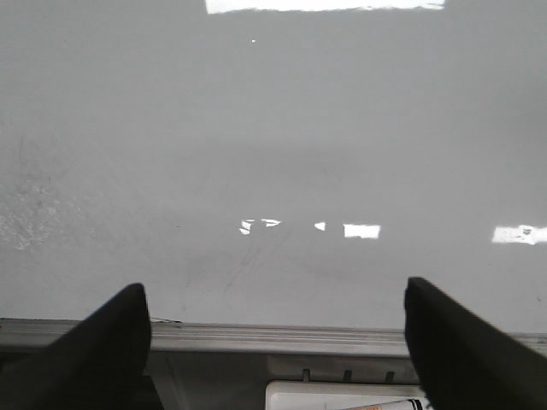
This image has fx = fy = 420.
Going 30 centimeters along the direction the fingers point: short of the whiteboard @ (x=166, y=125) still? no
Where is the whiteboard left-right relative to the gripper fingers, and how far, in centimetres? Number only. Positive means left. +7.7
